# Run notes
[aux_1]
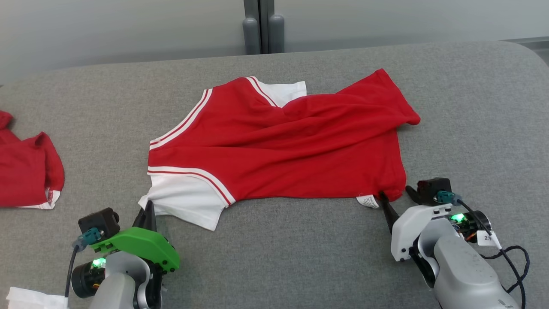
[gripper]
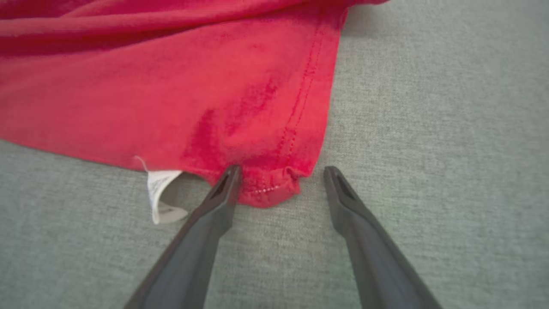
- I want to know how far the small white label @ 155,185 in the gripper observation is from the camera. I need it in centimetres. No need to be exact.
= 10
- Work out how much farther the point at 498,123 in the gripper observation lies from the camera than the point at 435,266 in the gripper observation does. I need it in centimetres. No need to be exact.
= 3
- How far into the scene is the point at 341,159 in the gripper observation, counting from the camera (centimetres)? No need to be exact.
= 10
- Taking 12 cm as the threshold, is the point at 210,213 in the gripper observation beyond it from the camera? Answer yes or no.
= no
